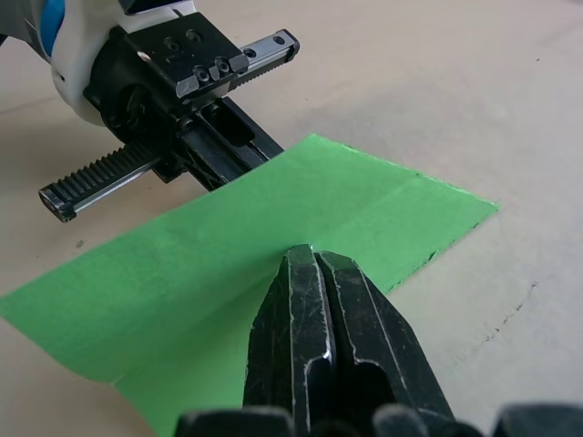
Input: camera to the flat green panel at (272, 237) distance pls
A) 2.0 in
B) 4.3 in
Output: B)
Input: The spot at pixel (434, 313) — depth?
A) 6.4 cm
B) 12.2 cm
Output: B)
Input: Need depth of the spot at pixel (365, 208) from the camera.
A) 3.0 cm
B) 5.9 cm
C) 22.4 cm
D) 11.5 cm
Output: D)
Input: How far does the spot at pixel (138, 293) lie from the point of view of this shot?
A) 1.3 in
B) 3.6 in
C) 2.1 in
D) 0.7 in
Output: B)
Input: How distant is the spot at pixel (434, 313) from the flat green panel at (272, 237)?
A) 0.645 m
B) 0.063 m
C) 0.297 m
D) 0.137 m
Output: B)
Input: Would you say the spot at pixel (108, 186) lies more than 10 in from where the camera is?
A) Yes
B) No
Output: B)
